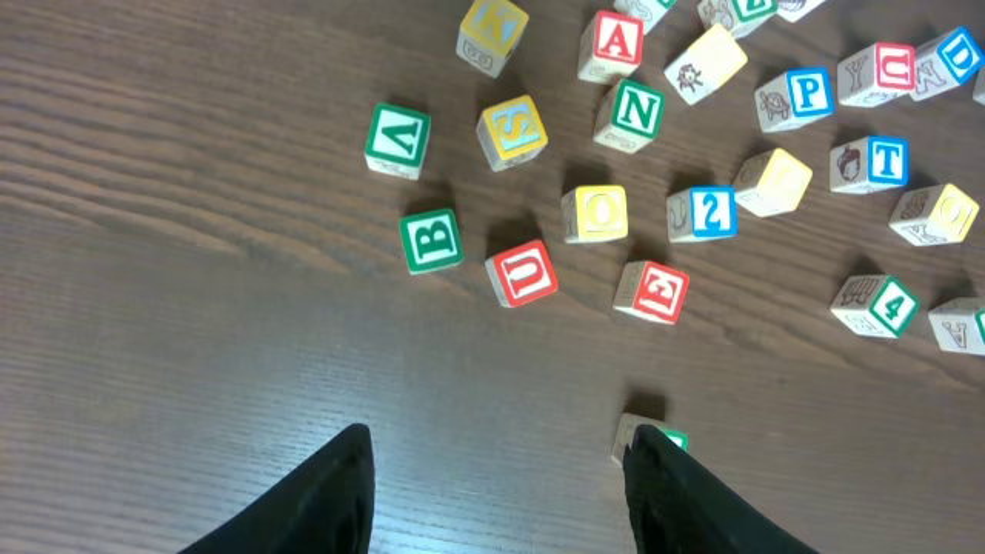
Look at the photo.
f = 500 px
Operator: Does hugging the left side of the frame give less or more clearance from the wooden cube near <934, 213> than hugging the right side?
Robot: more
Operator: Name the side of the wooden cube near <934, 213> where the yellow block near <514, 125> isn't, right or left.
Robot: right
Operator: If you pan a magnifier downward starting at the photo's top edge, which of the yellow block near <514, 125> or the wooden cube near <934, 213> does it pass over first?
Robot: the yellow block
